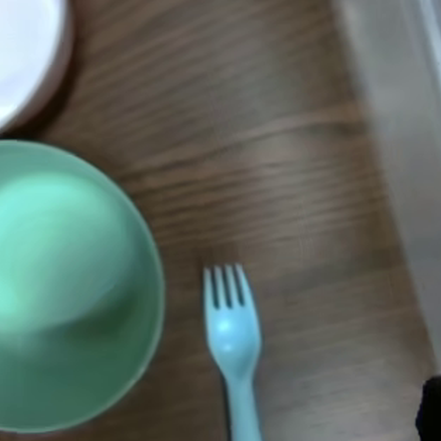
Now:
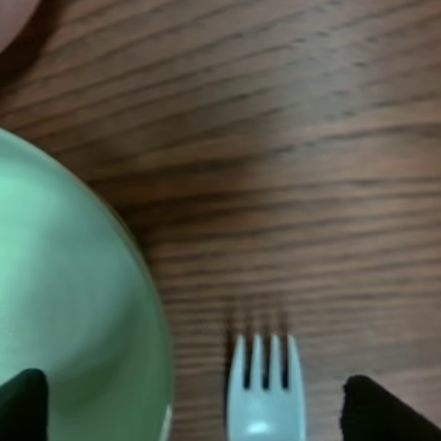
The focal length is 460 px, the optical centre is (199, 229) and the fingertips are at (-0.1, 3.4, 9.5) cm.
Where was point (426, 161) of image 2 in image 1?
[311, 148]
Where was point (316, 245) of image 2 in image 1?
[249, 209]
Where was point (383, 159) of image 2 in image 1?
[285, 150]
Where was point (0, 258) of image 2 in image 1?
[50, 237]
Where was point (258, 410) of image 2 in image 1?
[226, 323]
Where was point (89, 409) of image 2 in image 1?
[103, 337]
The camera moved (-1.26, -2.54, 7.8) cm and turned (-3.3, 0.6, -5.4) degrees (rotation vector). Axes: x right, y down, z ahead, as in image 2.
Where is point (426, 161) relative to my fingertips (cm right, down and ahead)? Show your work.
Match in image 1: (311, 148)
Lens distortion: small
Corrected for the turn = (311, 148) rotated by (3.3, -0.6, 5.4) degrees = (316, 131)
Parallax in x = 316 − 426 = -110 px
Pixels from centre = 316 − 199 = 117 px
Depth = (focal length × move right − pixels from centre × move ahead) / parallax = (460 × (-1.26) − 117 × 7.8) / (-110) = (-579.6 − 912.6) / (-110) = -1492.2 / (-110) = 13.6 cm
Right of the camera = (x − centre x) × depth / focal length = (426 − 199) × 13.6 / 460 = 6.7 cm
Down from the camera = (y − centre y) × depth / focal length = (161 − 229) × 13.6 / 460 = -2.0 cm
From the fingertips = (right, down, depth) − fingertips = (6.7, -2.0, 13.6) − (-0.1, 3.4, 9.5) = (6.8, -5.4, 4.1) cm
If I closed now, would that point be between the fingertips? no
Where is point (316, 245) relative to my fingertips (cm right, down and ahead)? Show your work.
Match in image 1: (249, 209)
Lens distortion: small
Corrected for the turn = (249, 209) rotated by (3.3, -0.6, 5.4) degrees = (247, 187)
Parallax in x = 247 − 316 = -69 px
Pixels from centre = 247 − 199 = 48 px
Depth = (focal length × move right − pixels from centre × move ahead) / parallax = (460 × (-1.26) − 48 × 7.8) / (-69) = (-579.6 − 374.4) / (-69) = -954 / (-69) = 13.8 cm
Right of the camera = (x − centre x) × depth / focal length = (316 − 199) × 13.8 / 460 = 3.5 cm
Down from the camera = (y − centre y) × depth / focal length = (245 − 229) × 13.8 / 460 = 0.5 cm
From the fingertips = (right, down, depth) − fingertips = (3.5, 0.5, 13.8) − (-0.1, 3.4, 9.5) = (3.6, -2.9, 4.3) cm
If I closed now, would that point be between the fingertips? no
